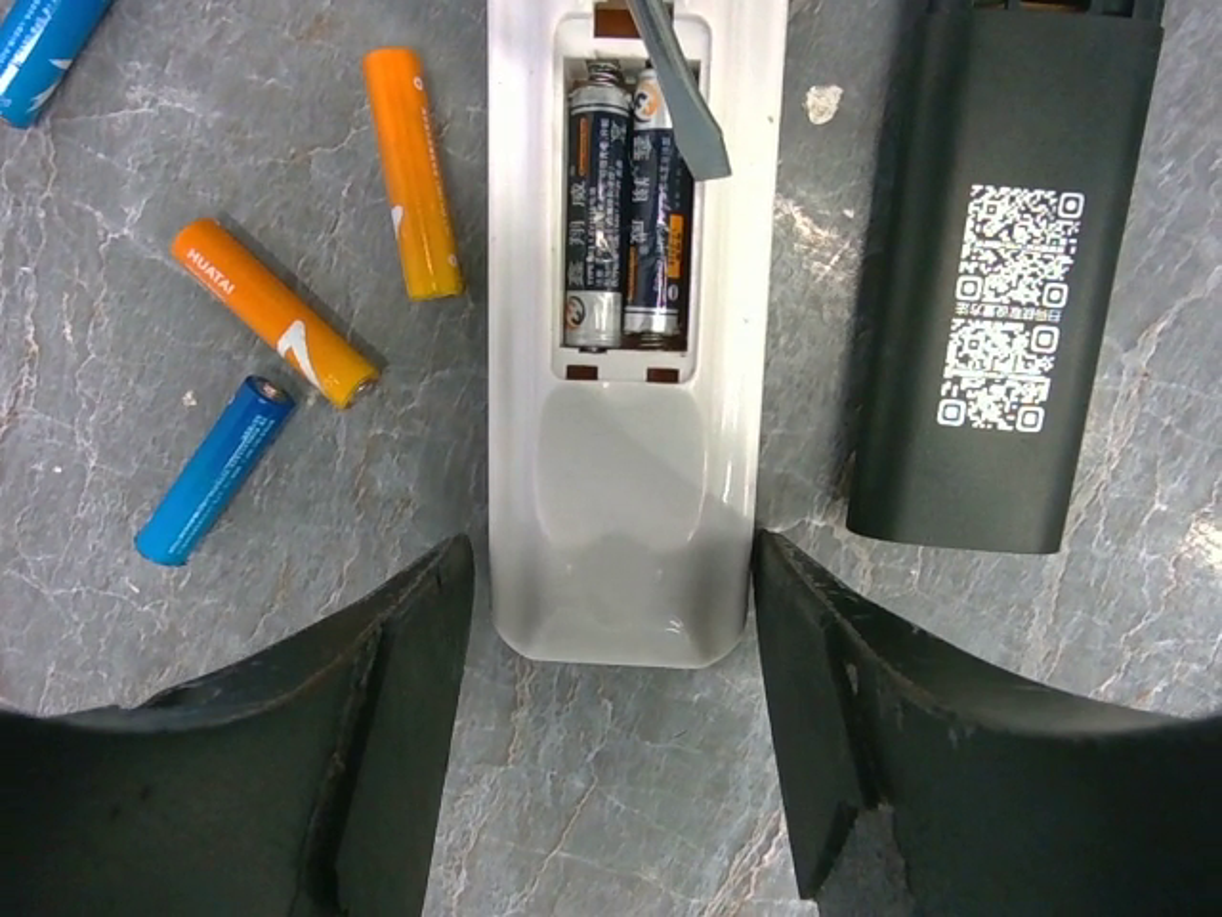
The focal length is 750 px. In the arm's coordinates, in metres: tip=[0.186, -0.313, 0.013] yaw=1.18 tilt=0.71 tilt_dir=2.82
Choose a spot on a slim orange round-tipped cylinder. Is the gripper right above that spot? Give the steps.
Slim orange round-tipped cylinder: pixel (392, 67)
Spot straight below the gripper: (611, 558)
Offset right in the picture ~ -0.037 m
Offset up in the picture ~ 0.090 m
Picture right, in the arm's axes = (cos(yaw), sin(yaw)) = (cos(1.18), sin(1.18)) = (0.381, 0.925)
Picture up, in the arm's axes = (-sin(yaw), cos(yaw)) = (-0.925, 0.381)
Move = offset right * picture right + offset up * picture up = -0.037 * (0.381, 0.925) + 0.090 * (-0.925, 0.381) = (-0.097, 0.000) m
New position = tip + move = (0.186, -0.313) + (-0.097, 0.000) = (0.089, -0.313) m
Distance to move = sqrt((-0.097)**2 + 0.000**2) = 0.097 m
Lined up (within 0.02 m)? 0.097 >= 0.02, so no
